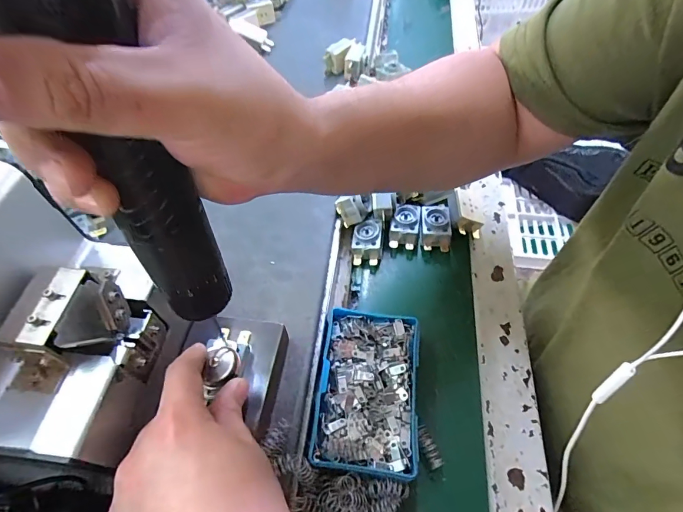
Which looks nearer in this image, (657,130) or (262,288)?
(657,130)

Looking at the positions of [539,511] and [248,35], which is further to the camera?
[248,35]

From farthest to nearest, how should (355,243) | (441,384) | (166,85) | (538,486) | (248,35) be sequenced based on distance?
(248,35), (355,243), (441,384), (538,486), (166,85)

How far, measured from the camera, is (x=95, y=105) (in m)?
0.10

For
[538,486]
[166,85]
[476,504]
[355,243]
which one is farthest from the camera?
[355,243]

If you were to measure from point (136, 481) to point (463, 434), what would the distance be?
0.24 meters

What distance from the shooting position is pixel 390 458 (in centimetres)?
25.6

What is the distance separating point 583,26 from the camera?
23.5 centimetres

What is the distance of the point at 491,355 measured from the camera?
1.025 feet

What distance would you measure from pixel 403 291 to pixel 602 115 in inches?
7.70

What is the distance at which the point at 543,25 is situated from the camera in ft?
0.84

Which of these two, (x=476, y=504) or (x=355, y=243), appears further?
(x=355, y=243)

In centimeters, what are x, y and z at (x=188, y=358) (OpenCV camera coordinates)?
(-8.7, 5.8, 21.8)

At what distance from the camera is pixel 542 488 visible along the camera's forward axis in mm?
258

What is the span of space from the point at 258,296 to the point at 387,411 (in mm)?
132

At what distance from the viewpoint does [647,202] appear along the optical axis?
9.13 inches

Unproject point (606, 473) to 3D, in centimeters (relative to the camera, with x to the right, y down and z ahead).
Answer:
(17.4, 14.3, 25.5)

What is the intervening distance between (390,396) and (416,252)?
0.473 feet

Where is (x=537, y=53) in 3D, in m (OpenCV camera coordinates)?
(0.126, -0.129, 0.257)

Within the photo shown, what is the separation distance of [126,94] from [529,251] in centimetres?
63.9

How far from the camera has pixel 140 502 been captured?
0.15m

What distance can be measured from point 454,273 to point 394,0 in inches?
23.06

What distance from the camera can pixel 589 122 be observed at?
26.6 centimetres
